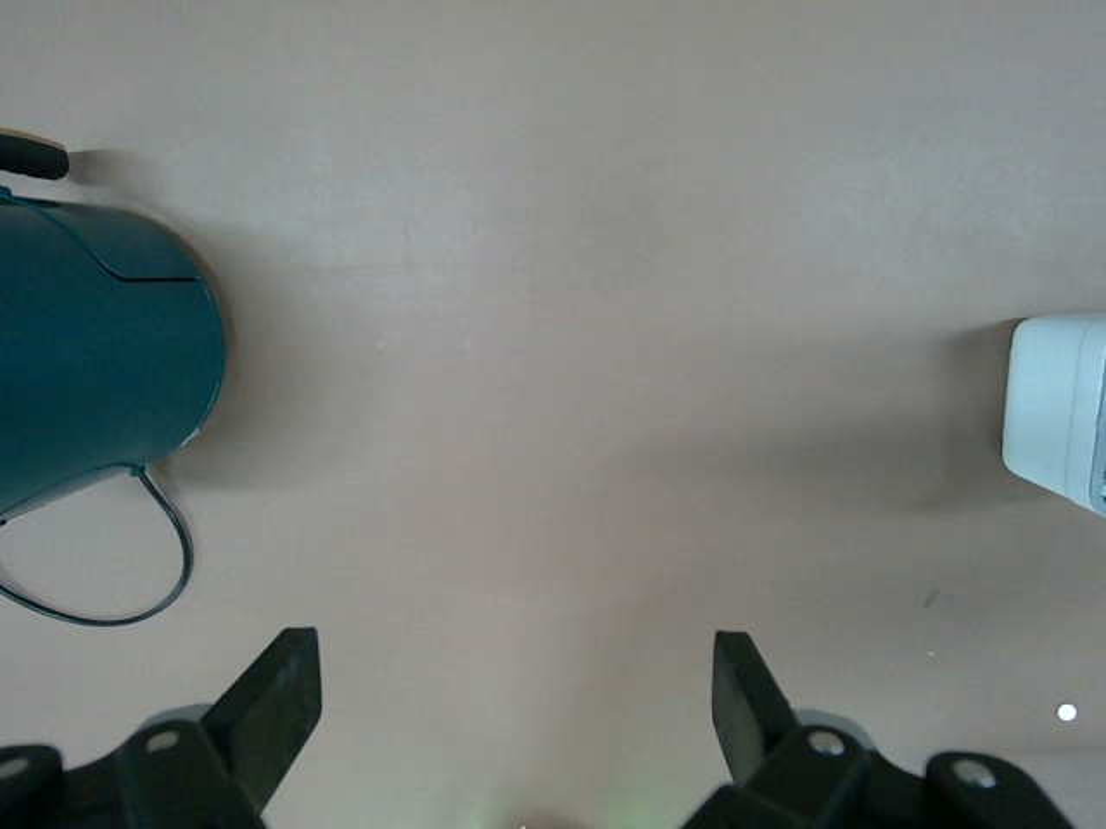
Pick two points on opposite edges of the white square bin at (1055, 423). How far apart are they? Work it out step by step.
Actual size ≈ 13.9 cm
Opposite edges: (1054, 316), (1054, 491)
Size in pixels = 491 - 316 = 175 px
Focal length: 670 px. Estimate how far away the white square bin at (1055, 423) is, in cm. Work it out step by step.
Depth = focal length × actual size / size in pixels = 670 × 13.9 / 175 = 53.2 cm
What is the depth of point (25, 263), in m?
0.395
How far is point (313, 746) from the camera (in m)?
0.682
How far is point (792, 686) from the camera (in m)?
0.656
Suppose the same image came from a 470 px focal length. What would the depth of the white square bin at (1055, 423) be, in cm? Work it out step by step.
Depth = focal length × actual size / size in pixels = 470 × 13.9 / 175 = 37.3 cm
